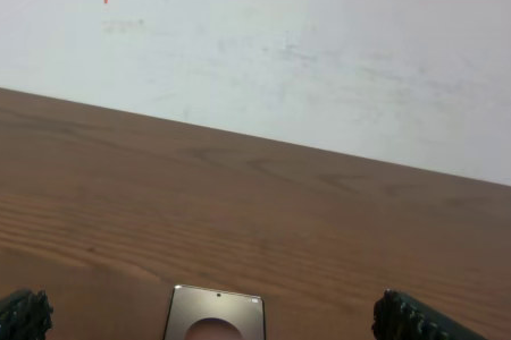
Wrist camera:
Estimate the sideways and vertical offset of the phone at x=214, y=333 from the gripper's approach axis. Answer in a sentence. The sideways and vertical offset from the gripper's axis to the phone at x=214, y=333 is 0.1 inches right and 6.1 inches down.
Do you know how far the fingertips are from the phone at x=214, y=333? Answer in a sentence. From the end effector fingertips to the phone at x=214, y=333 it is 7.9 inches.
